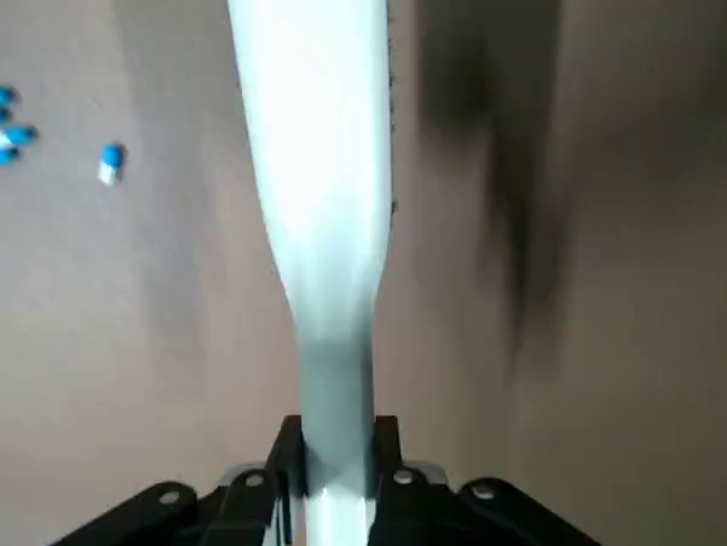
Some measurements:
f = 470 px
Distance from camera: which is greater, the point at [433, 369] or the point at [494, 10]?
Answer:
the point at [433, 369]
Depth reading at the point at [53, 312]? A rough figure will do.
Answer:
roughly 28 centimeters
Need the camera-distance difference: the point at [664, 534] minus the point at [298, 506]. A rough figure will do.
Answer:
roughly 21 centimeters
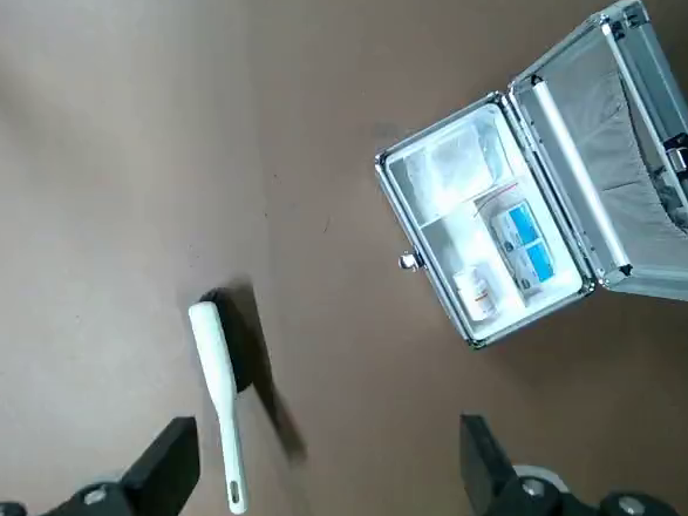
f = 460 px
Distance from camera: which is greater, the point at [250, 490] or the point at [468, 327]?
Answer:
the point at [250, 490]
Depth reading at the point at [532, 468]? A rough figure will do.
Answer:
roughly 64 centimeters
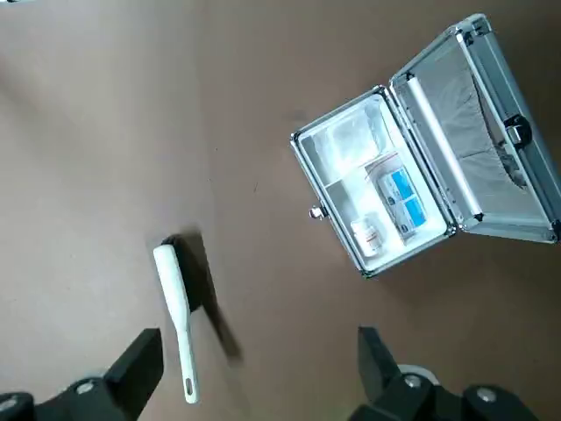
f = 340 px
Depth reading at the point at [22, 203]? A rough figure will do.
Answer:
roughly 64 centimeters
